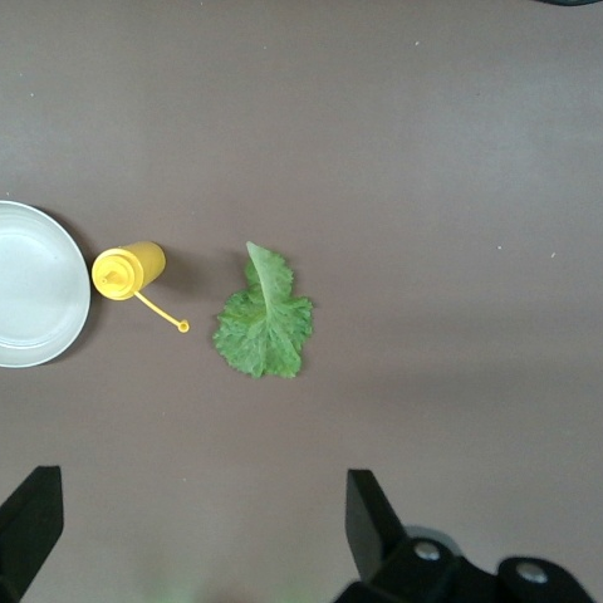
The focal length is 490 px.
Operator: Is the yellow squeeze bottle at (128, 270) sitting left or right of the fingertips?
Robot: left
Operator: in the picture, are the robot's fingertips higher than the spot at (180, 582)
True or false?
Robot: true
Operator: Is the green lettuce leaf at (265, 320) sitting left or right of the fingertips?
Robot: right
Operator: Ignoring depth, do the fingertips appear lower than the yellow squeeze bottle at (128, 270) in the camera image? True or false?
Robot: true
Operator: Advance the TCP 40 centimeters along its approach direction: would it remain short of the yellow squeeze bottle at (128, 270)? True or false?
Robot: false
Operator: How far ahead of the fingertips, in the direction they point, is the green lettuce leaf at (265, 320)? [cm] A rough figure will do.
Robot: 41 centimeters
